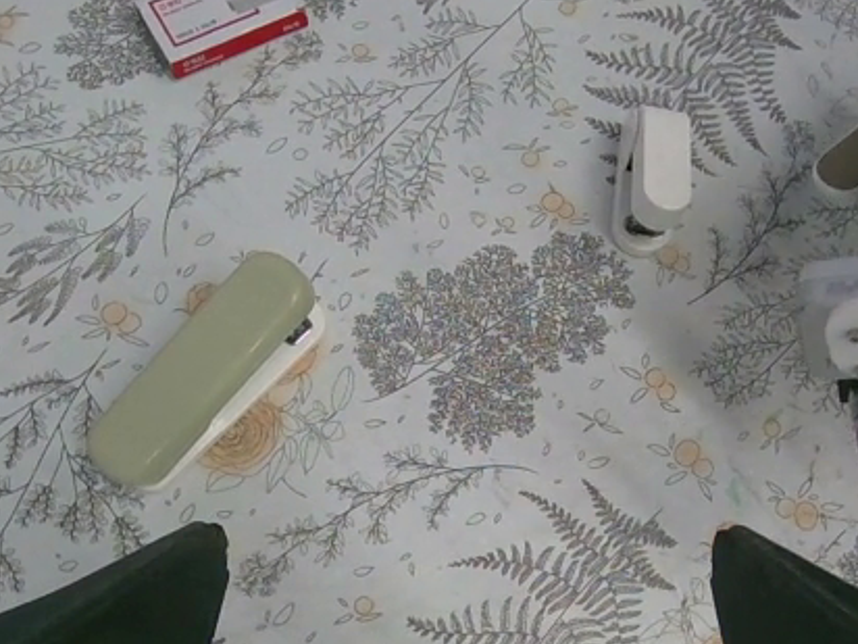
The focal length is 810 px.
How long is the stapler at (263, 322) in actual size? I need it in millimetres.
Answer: 103 millimetres or so.
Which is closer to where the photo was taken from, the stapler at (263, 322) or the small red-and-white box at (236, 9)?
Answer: The stapler is in front.
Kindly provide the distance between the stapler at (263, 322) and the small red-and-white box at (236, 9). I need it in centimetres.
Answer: 17.1 centimetres
